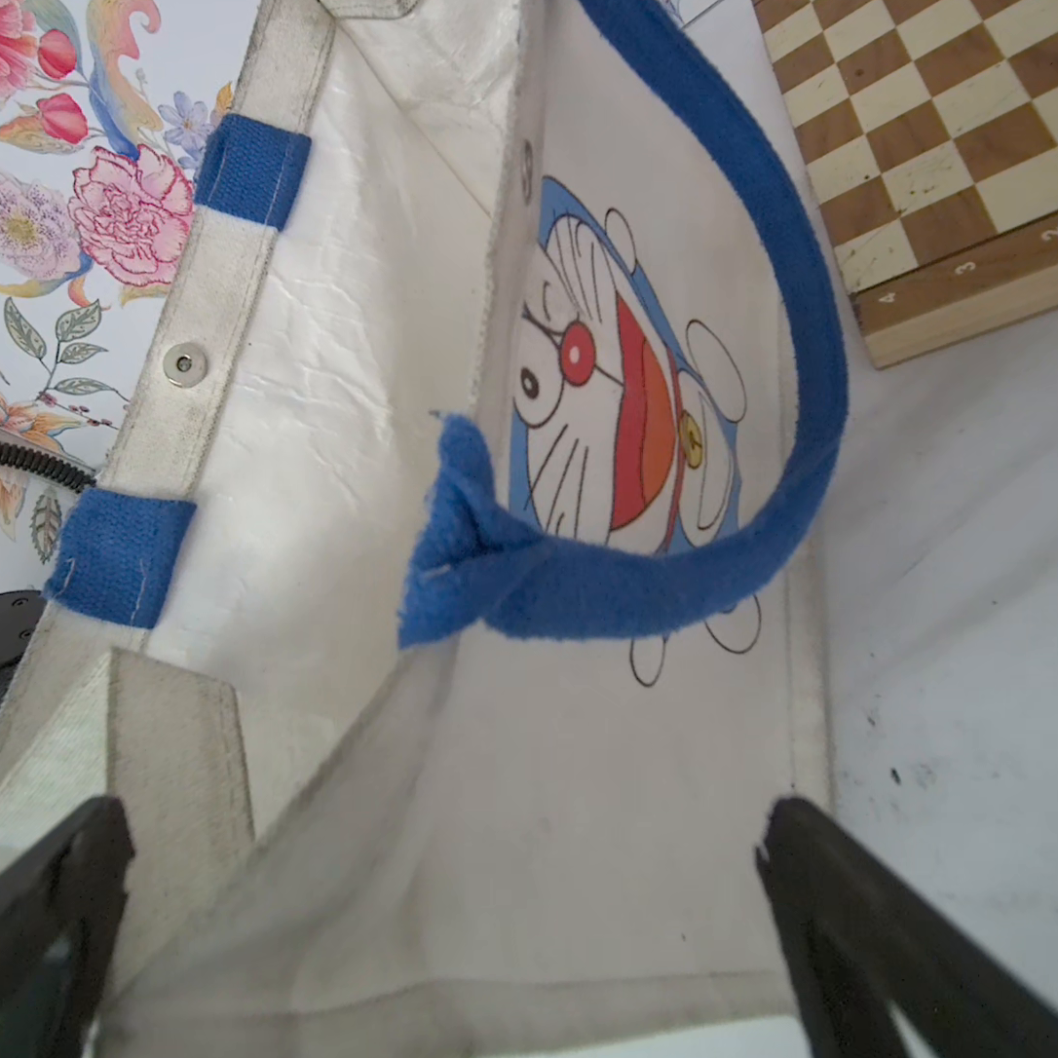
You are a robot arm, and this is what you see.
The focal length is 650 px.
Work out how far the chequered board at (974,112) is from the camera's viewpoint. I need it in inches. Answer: 10.4
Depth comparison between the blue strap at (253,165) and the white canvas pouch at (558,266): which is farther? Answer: blue strap
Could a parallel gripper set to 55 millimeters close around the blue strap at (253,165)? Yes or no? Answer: yes
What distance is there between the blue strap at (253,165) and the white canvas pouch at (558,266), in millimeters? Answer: 149
